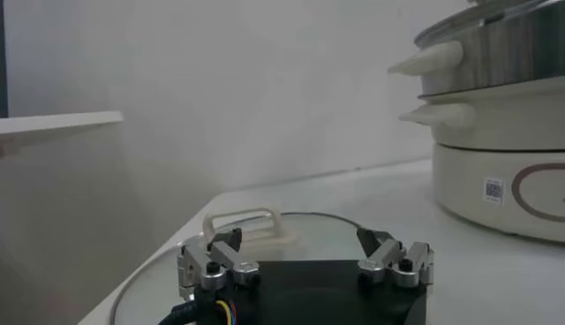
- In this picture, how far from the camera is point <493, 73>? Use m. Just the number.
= 0.249
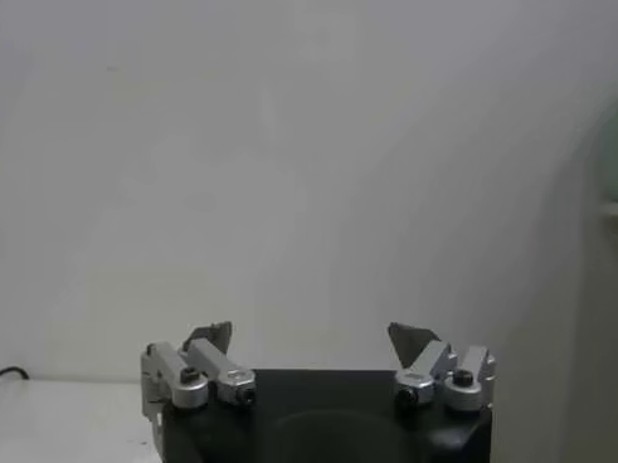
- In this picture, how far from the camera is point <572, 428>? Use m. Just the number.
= 0.596
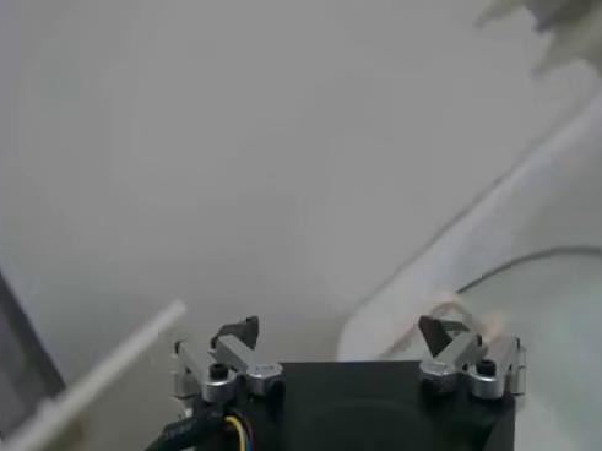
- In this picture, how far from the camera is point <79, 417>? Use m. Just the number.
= 0.407
